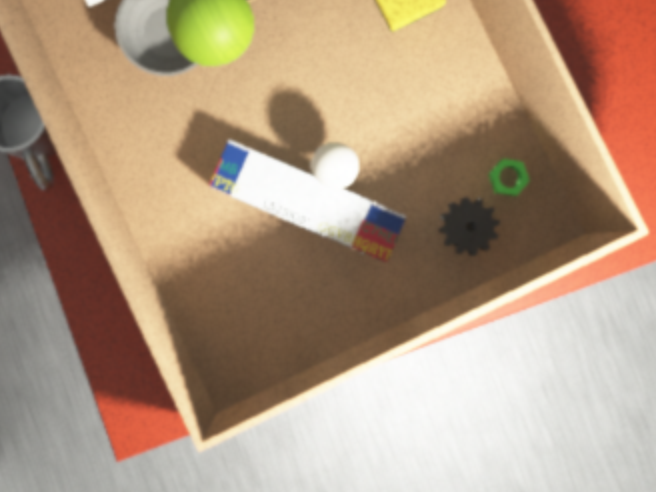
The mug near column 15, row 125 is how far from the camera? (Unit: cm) roughly 106.1 cm
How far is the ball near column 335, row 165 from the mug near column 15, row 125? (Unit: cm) roughly 31.5 cm
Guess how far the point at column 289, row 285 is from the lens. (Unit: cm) roughly 106.8 cm
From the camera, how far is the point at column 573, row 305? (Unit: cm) roughly 172.7 cm
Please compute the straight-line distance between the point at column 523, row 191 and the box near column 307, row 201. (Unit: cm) roughly 21.0 cm
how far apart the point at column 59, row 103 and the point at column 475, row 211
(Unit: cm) roughly 39.4 cm
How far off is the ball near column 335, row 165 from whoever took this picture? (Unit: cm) roughly 99.6 cm
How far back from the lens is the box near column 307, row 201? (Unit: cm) roughly 103.0 cm
